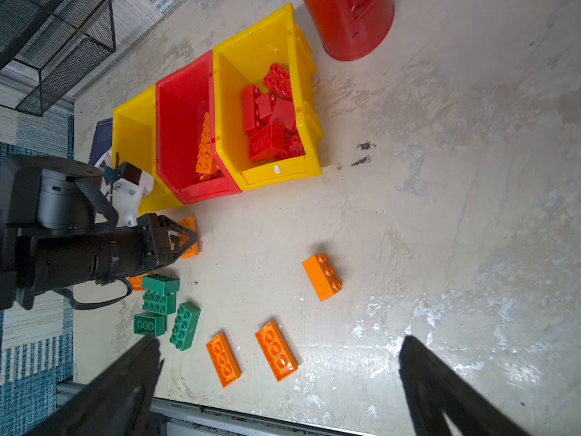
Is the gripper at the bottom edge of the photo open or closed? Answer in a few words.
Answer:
It is open.
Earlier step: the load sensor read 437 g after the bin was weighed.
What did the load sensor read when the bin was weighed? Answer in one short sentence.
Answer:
The load sensor read 437 g.
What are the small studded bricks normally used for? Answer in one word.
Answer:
Building
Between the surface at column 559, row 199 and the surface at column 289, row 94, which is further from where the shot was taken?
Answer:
The surface at column 289, row 94 is farther.
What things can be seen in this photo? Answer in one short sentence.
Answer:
There are red, orange and green toy bricks, yellow and red bins, a red cylindrical container, a black robot arm and a black wire mesh basket on a pale surface.
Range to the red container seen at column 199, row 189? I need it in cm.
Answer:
Roughly 37.1 centimetres from the viewpoint.
